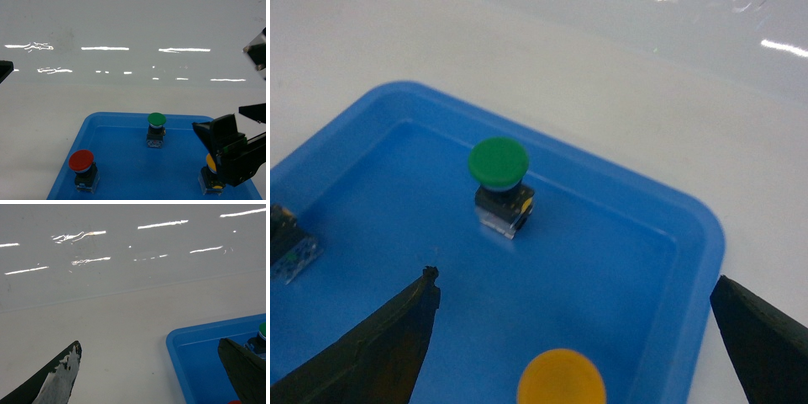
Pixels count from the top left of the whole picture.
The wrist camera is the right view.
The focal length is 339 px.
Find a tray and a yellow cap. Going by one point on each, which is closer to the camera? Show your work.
Tray: at (608, 254), depth ≈ 26.6 cm
Yellow cap: at (562, 380), depth ≈ 14.9 cm
Comparison: 14.9 < 26.6
Closer to the camera: yellow cap
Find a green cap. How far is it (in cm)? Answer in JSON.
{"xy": [497, 160], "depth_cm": 21.5}
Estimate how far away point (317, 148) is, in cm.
27.4
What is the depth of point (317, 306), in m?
0.24
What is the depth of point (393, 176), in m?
0.30
